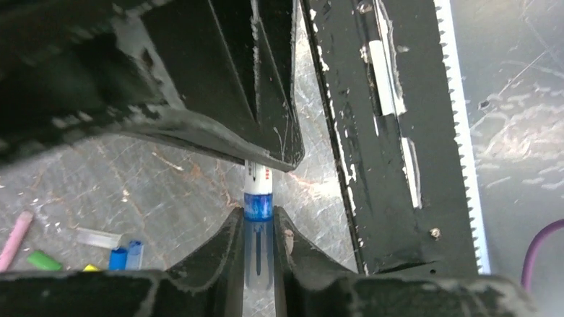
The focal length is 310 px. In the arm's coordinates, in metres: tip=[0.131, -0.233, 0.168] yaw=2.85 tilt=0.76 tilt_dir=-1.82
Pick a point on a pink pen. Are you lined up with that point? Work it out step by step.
Pink pen: at (24, 219)
Where the gripper would land if lowered straight down: (258, 213)
Error right in the image: about -0.238 m
Error up in the image: about -0.044 m
Image right, in the arm's axes = (cos(yaw), sin(yaw)) = (cos(2.85), sin(2.85)) = (-0.958, 0.287)
Image up, in the arm's axes = (-sin(yaw), cos(yaw)) = (-0.287, -0.958)
Move = error right * image right + error up * image up = -0.238 * (-0.958, 0.287) + (-0.044) * (-0.287, -0.958) = (0.241, -0.026) m
New position = tip + move = (0.131, -0.233) + (0.241, -0.026) = (0.372, -0.259) m
Length of the move = sqrt(0.241^2 + (-0.026)^2) = 0.242 m
Lined up (within 0.02 m)? 0.242 >= 0.02, so no
